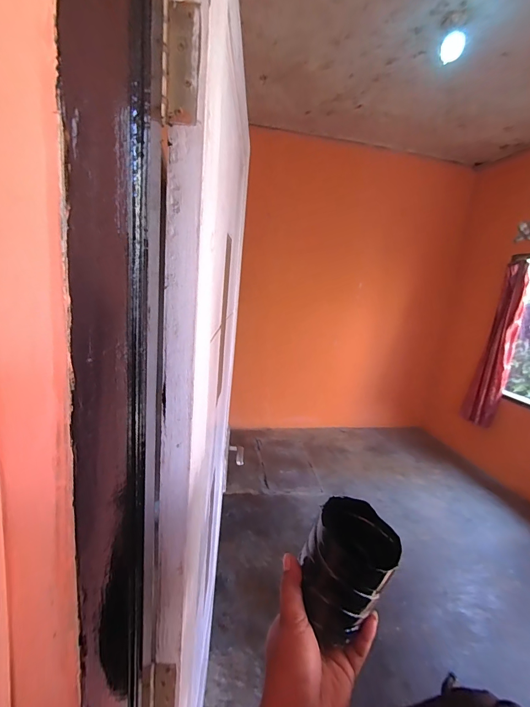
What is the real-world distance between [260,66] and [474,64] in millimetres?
1292

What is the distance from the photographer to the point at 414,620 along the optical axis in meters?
1.407

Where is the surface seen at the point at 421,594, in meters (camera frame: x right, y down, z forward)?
(0.711, 1.095, 1.508)

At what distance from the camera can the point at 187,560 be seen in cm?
42.6

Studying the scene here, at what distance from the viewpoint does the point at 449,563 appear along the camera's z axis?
1.694 meters

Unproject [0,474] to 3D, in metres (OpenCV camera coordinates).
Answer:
(-0.184, 0.084, 0.230)

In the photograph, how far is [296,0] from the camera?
1539 millimetres

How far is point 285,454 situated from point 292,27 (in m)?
2.702

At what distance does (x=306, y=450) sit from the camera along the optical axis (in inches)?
111.40

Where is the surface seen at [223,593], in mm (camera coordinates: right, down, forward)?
(-186, 1090, 1505)

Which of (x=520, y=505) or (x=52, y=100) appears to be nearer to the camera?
(x=52, y=100)

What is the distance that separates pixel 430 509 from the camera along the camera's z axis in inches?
86.43

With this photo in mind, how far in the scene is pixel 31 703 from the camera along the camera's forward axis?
277mm

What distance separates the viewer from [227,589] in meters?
1.547

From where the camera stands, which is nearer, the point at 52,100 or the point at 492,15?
the point at 52,100

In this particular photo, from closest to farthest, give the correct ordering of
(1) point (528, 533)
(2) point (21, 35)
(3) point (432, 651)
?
(2) point (21, 35), (3) point (432, 651), (1) point (528, 533)

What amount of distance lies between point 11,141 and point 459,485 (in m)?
2.877

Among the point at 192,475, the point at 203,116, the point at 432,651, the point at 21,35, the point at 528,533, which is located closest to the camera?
the point at 21,35

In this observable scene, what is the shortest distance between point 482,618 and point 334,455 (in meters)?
1.376

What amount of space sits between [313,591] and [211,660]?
1383mm

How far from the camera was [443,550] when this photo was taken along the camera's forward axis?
5.674ft

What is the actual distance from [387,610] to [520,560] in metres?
0.970

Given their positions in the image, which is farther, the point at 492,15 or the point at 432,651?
the point at 492,15
